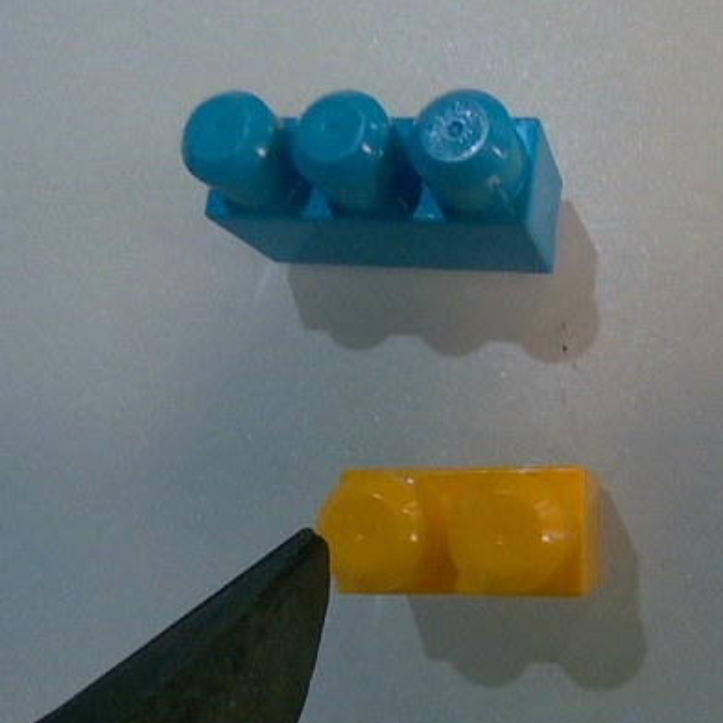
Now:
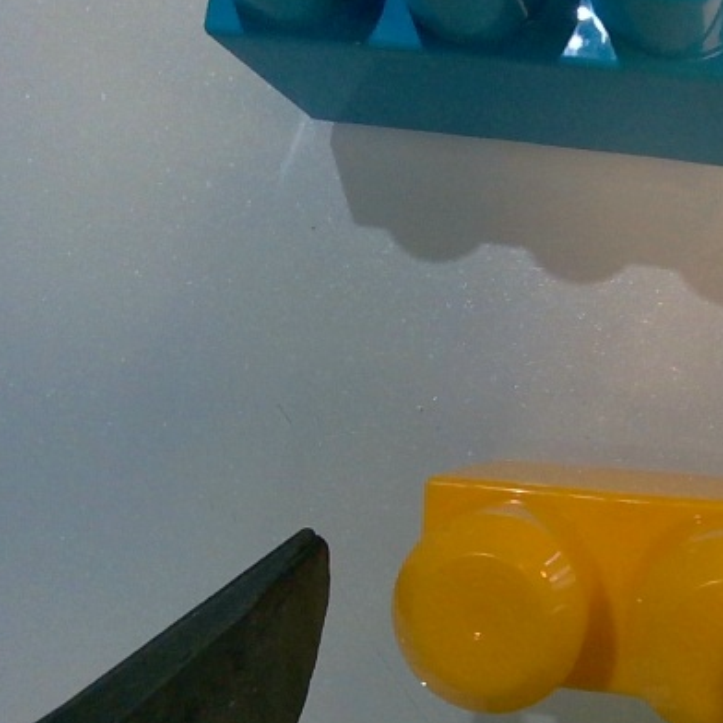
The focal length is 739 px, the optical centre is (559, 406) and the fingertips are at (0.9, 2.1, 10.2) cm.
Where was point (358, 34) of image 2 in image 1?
[296, 212]
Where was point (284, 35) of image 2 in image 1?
[253, 216]
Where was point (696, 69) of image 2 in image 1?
[489, 219]
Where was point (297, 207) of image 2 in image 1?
[266, 321]
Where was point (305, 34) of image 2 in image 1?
[264, 214]
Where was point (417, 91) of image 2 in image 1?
[338, 241]
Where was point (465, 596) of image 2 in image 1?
[354, 518]
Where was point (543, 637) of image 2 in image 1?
[400, 539]
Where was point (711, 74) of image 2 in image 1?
[498, 222]
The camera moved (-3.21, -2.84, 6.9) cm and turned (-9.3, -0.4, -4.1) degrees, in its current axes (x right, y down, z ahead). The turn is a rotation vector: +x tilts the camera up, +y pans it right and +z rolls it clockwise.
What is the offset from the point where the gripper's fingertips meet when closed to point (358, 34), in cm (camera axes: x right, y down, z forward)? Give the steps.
Match in image 1: (296, 212)
Lens distortion: small
Without the rotation = (296, 212) rotated by (9.3, 0.4, 4.1) degrees = (306, 58)
Parallax in x = 306 - 358 = -52 px
Pixels from centre = 306 - 559 = -253 px
Depth = (focal length · move right - pixels from centre · move ahead) / parallax = (739 · (-3.21) - (-253) · 6.9) / (-52) = (-2372.19 - (-1745.7)) / (-52) = -626.49 / (-52) = 12.0 cm
Right of the camera = (x - centre x) · depth / focal length = (358 - 559) · 12.0 / 739 = -3.3 cm
Down from the camera = (y - centre y) · depth / focal length = (34 - 406) · 12.0 / 739 = -6.0 cm
From the fingertips = (right, down, depth) - fingertips = (-3.3, -6.0, 12.0) - (0.9, 2.1, 10.2) = (-4.2, -8.1, 1.8) cm
Is that point where the fingertips would close? no
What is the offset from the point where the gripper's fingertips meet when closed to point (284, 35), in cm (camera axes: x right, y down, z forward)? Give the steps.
Match in image 1: (253, 216)
Lens distortion: small, but the point shifts too little to triangulate reliably
Depth by eye ≈ 11.8 cm
Right of the camera = (x - centre x) · depth / focal length = (284 - 559) · 11.8 / 739 = -4.4 cm
Down from the camera = (y - centre y) · depth / focal length = (35 - 406) · 11.8 / 739 = -5.9 cm
From the fingertips = (right, down, depth) - fingertips = (-4.4, -5.9, 11.8) - (0.9, 2.1, 10.2) = (-5.3, -8.0, 1.6) cm
Is that point where the fingertips would close? no
